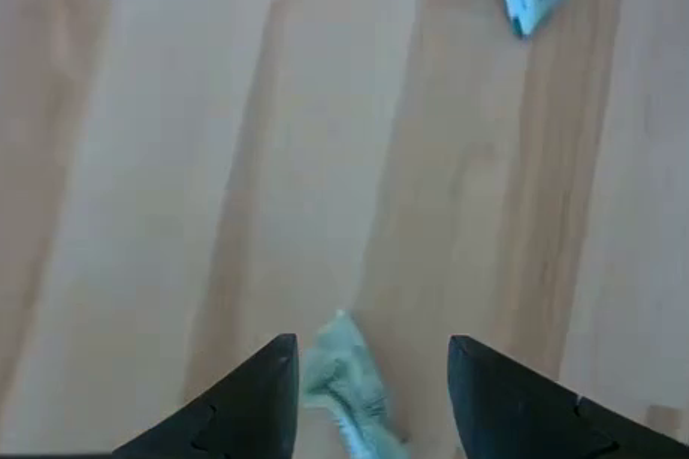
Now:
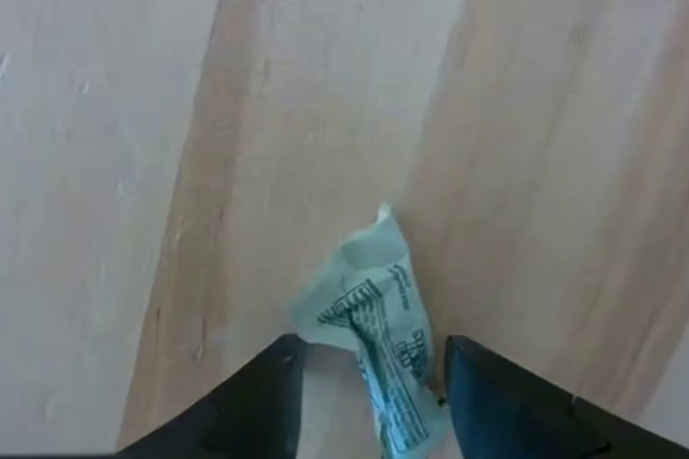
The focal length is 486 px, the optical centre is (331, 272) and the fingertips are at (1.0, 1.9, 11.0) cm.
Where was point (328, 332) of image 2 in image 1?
[313, 398]
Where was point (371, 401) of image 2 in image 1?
[348, 450]
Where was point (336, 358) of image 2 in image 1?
[320, 420]
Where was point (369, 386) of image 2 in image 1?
[347, 437]
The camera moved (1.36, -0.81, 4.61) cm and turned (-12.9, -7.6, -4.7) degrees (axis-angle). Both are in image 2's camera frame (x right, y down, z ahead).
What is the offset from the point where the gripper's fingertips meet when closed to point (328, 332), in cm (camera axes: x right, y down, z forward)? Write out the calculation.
Same point in image 1: (313, 398)
Lens distortion: small
Without the rotation = (313, 398) rotated by (12.9, 7.6, 4.7) degrees = (372, 287)
Shift in y = 287 - 332 = -45 px
Pixels from centre = 287 - 272 = 15 px
Depth = (focal length · move down - pixels from centre · move ahead) / shift = (486 · (-0.81) - 15 · 4.61) / (-45) = (-393.66 - 69.15) / (-45) = -462.81 / (-45) = 10.3 cm
Right of the camera = (x - centre x) · depth / focal length = (328 - 331) · 10.3 / 486 = -0.1 cm
Down from the camera = (y - centre y) · depth / focal length = (332 - 272) · 10.3 / 486 = 1.3 cm
From the fingertips = (right, down, depth) - fingertips = (-0.1, 1.3, 10.3) - (1.0, 1.9, 11.0) = (-1.1, -0.6, -0.7) cm
If I closed now, would that point be between the fingertips? yes
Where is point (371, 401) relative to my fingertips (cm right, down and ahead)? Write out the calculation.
Same point in image 1: (348, 450)
Lens distortion: small
Without the rotation = (348, 450) rotated by (12.9, 7.6, 4.7) degrees = (401, 338)
Shift in y = 338 - 401 = -63 px
Pixels from centre = 338 - 272 = 66 px
Depth = (focal length · move down - pixels from centre · move ahead) / shift = (486 · (-0.81) - 66 · 4.61) / (-63) = (-393.66 - 304.26) / (-63) = -697.92 / (-63) = 11.1 cm
Right of the camera = (x - centre x) · depth / focal length = (371 - 331) · 11.1 / 486 = 0.9 cm
Down from the camera = (y - centre y) · depth / focal length = (401 - 272) · 11.1 / 486 = 2.9 cm
From the fingertips = (right, down, depth) - fingertips = (0.9, 2.9, 11.1) - (1.0, 1.9, 11.0) = (-0.1, 1.0, 0.1) cm
If I closed now, would that point be between the fingertips? maybe
